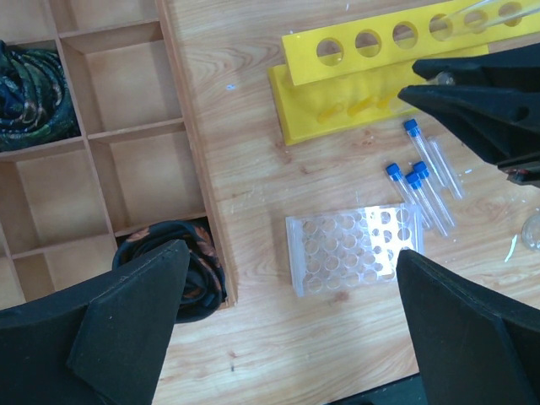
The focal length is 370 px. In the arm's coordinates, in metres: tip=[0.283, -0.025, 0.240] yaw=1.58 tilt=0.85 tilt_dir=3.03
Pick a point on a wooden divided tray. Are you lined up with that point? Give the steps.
Wooden divided tray: at (34, 207)
Spot straight below the gripper: (263, 215)
Error right in the picture ≈ -0.218 m
Error up in the picture ≈ 0.005 m
Picture right, in the arm's axes = (cos(yaw), sin(yaw)) = (cos(1.58), sin(1.58)) = (-0.009, 1.000)
Picture up, in the arm's axes = (-sin(yaw), cos(yaw)) = (-1.000, -0.009)
Move = error right × picture right + error up × picture up = -0.218 × (-0.009, 1.000) + 0.005 × (-1.000, -0.009) = (-0.003, -0.218) m
Target = tip + move = (0.283, -0.025) + (-0.003, -0.218) = (0.280, -0.243) m
Distance to move = √((-0.003)² + (-0.218)²) = 0.218 m
Lined up (within 0.02 m)? 0.218 ≥ 0.02, so no
